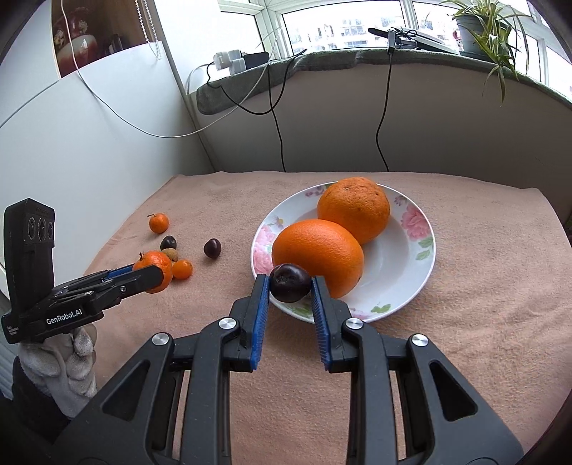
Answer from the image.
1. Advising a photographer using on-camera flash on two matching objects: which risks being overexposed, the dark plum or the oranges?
the dark plum
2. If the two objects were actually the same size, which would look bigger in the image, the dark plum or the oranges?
the dark plum
